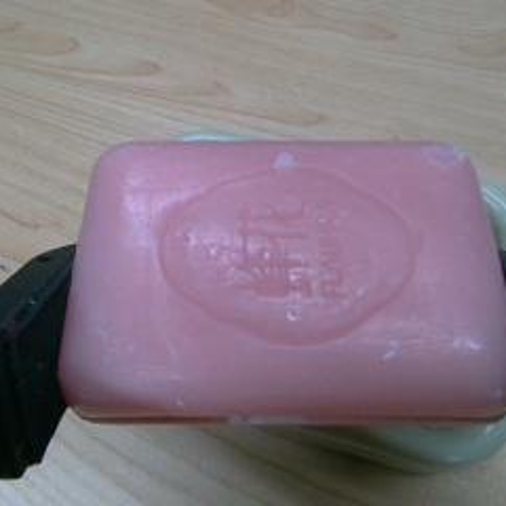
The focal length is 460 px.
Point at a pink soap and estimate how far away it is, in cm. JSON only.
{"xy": [292, 279], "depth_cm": 7.3}
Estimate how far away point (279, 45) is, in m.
0.22
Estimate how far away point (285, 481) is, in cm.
13.9
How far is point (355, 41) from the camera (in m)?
0.21
